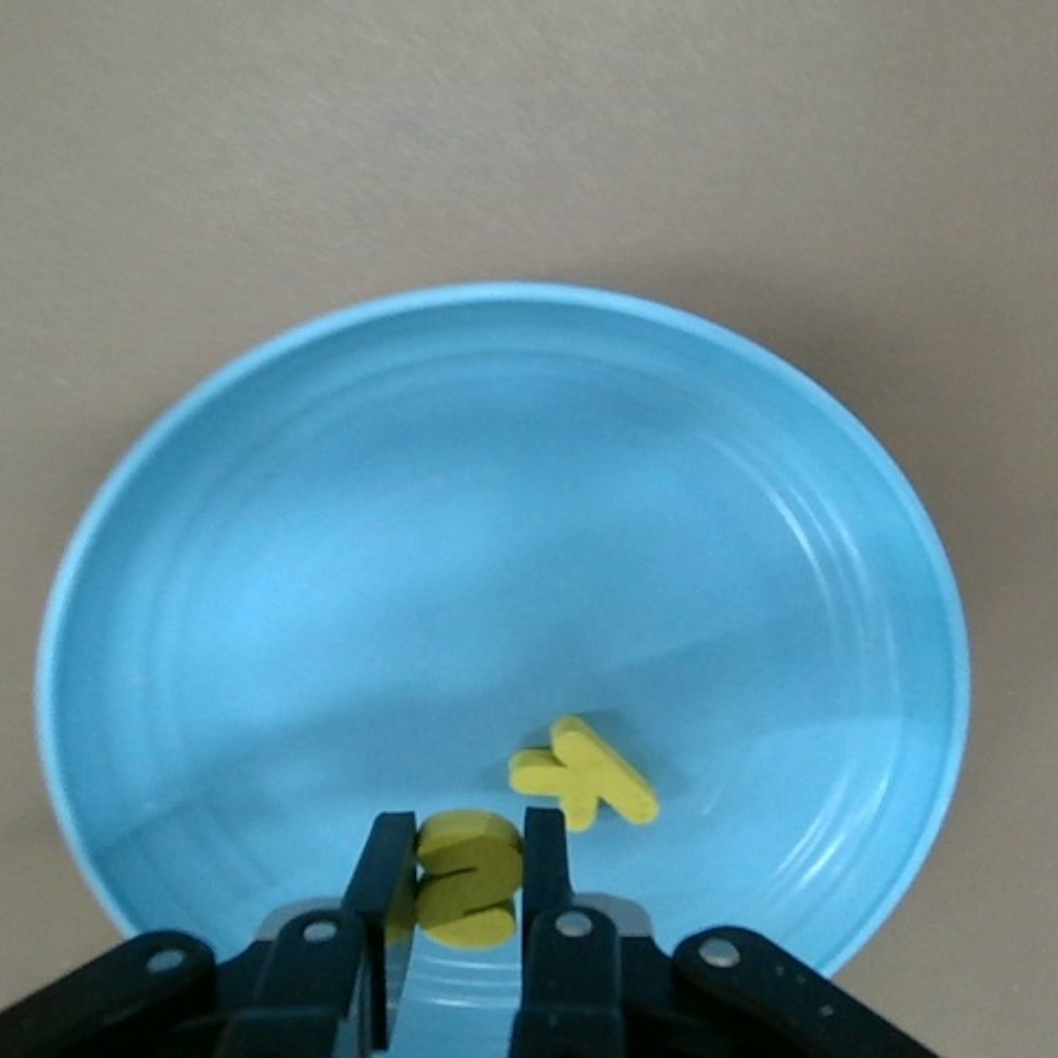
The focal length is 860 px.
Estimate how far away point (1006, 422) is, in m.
0.190
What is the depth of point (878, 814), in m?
0.199
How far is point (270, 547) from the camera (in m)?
0.187
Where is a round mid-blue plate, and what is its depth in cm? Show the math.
Pixel: (250, 552)
Edge pixels: (47, 609), (964, 639)
Apparent size = sqrt((964 - 47)**2 + (639 - 609)**2) = 917 px
True size ~ 18.6 cm
Depth = focal length * true size / apparent size = 860 * 18.6 / 917 = 17.4 cm
